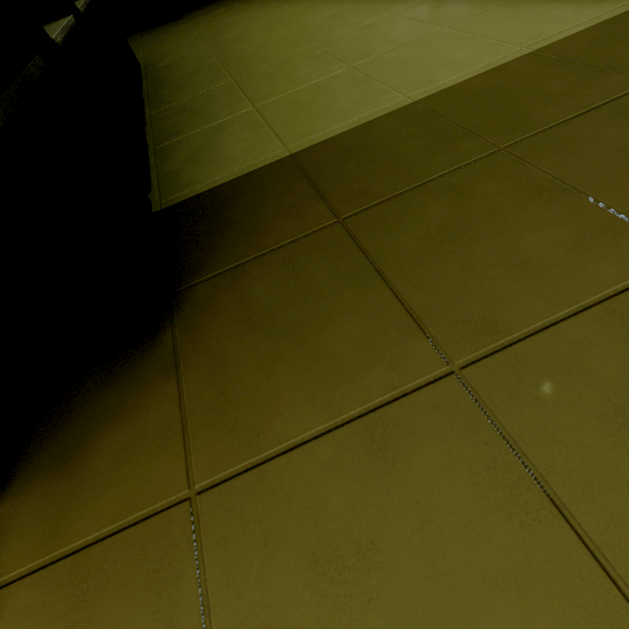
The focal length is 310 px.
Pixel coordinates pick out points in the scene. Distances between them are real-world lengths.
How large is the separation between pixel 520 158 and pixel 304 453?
0.92m

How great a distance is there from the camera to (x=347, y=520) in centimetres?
46

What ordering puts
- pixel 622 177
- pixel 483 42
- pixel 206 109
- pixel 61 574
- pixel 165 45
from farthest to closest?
pixel 165 45
pixel 206 109
pixel 483 42
pixel 622 177
pixel 61 574

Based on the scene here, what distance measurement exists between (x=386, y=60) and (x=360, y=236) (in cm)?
117

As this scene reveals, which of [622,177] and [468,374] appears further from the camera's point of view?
[622,177]

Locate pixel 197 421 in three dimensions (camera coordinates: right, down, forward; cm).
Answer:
(-23, 21, 61)

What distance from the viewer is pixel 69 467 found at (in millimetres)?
612

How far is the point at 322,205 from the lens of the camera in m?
0.92

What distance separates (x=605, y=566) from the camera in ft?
1.25

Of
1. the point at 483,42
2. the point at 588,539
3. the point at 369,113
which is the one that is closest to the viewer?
the point at 588,539

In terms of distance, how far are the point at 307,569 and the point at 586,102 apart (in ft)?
4.45

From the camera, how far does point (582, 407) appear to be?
48 centimetres

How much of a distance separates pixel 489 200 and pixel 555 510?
663 millimetres

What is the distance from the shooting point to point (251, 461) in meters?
0.54

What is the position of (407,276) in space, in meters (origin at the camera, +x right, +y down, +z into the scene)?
(0.21, -0.08, 0.70)

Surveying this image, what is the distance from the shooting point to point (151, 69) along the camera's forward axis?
2.33 m

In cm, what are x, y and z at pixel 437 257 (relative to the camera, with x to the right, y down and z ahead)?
(28, -13, 71)

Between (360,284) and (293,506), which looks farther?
(360,284)

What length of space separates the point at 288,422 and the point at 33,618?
0.47 m

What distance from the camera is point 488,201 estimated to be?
0.78 metres

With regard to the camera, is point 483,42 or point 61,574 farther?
point 483,42

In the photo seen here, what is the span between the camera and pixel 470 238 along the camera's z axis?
28.4 inches

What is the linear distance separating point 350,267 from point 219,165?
0.79 meters
